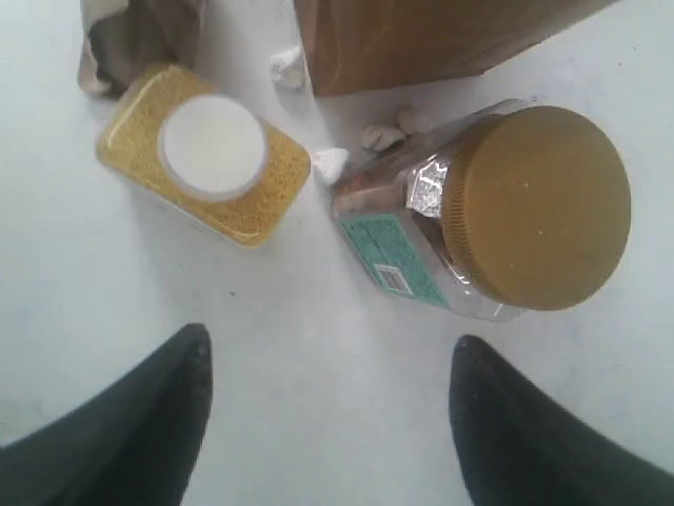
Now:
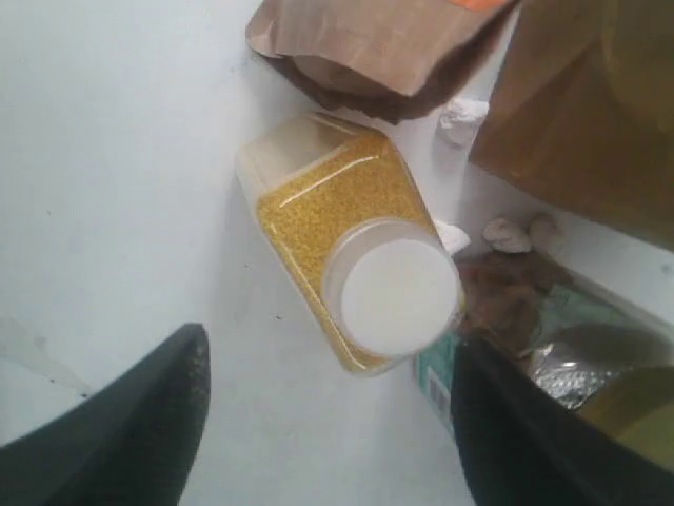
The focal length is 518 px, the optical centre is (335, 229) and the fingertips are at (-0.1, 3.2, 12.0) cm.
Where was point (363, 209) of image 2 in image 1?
[172, 111]
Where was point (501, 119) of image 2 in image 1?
[311, 44]
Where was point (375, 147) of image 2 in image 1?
[161, 66]
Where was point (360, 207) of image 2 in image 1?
[170, 112]
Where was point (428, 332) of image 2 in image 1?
[249, 161]
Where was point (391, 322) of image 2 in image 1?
[216, 164]
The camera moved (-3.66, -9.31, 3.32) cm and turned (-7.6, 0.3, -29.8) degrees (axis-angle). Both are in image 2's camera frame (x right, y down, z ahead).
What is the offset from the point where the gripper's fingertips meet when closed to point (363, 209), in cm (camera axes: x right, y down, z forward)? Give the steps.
In image 1: (172, 111)
Lens distortion: small
With the camera's turn undone = (172, 111) rotated by (7.6, -0.3, 29.8) degrees = (263, -32)
Shift in y = -32 - 209 = -241 px
Pixels from centre = -32 - 229 = -261 px
Depth = (focal length · move down - pixels from centre · move ahead) / shift = (518 · (-9.31) - (-261) · 3.32) / (-241) = (-4822.58 - (-866.52)) / (-241) = -3956.06 / (-241) = 16.4 cm
Right of the camera = (x - centre x) · depth / focal length = (363 - 335) · 16.4 / 518 = 0.9 cm
Down from the camera = (y - centre y) · depth / focal length = (209 - 229) · 16.4 / 518 = -0.6 cm
Offset = (right, down, depth) - fingertips = (0.9, -0.6, 16.4) - (-0.1, 3.2, 12.0) = (1.0, -3.8, 4.4) cm
Between the fingers? no
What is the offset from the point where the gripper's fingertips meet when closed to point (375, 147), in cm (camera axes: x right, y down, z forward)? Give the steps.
In image 1: (161, 66)
Lens distortion: small
With the camera's turn undone = (161, 66) rotated by (7.6, -0.3, 29.8) degrees = (276, -82)
Shift in y = -82 - 147 = -229 px
Pixels from centre = -82 - 229 = -311 px
Depth = (focal length · move down - pixels from centre · move ahead) / shift = (518 · (-9.31) - (-311) · 3.32) / (-229) = (-4822.58 - (-1032.52)) / (-229) = -3790.06 / (-229) = 16.6 cm
Right of the camera = (x - centre x) · depth / focal length = (375 - 335) · 16.6 / 518 = 1.3 cm
Down from the camera = (y - centre y) · depth / focal length = (147 - 229) · 16.6 / 518 = -2.6 cm
Offset = (right, down, depth) - fingertips = (1.3, -2.6, 16.6) - (-0.1, 3.2, 12.0) = (1.4, -5.8, 4.6) cm
Between the fingers? no
